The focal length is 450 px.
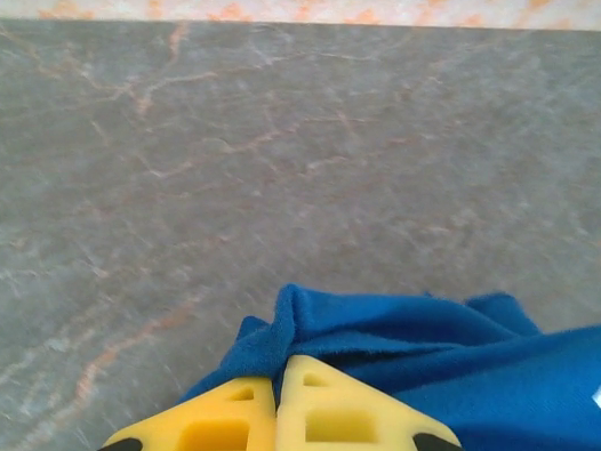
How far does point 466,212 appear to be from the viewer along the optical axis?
15.48 inches

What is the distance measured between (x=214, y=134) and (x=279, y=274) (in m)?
0.120

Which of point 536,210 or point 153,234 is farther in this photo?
point 536,210

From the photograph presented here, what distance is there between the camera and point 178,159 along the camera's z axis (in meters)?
0.325

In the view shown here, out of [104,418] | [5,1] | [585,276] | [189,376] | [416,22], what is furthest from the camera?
[416,22]

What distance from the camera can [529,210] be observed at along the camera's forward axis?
418mm

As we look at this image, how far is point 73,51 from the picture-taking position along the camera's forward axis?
0.331 m

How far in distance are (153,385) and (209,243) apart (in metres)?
0.097

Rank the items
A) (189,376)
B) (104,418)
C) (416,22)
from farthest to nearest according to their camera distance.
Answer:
(416,22) > (189,376) > (104,418)

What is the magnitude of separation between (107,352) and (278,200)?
0.513 ft

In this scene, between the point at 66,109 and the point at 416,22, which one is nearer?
the point at 66,109

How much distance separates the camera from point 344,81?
409 mm

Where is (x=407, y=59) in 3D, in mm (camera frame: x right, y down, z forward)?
(105, -164, 447)

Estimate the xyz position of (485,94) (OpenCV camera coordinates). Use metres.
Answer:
(0.187, -0.134, 0.464)

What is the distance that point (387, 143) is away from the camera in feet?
1.297

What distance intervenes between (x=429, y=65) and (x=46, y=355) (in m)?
0.415

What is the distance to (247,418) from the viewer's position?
0.071 m

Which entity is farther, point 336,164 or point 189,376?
point 336,164

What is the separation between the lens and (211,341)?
0.283m

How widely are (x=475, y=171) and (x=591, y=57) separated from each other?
0.279 m

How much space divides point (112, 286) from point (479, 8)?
1.561ft

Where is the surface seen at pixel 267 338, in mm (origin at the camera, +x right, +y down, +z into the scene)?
(-7, 24, 94)

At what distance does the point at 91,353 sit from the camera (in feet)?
0.845
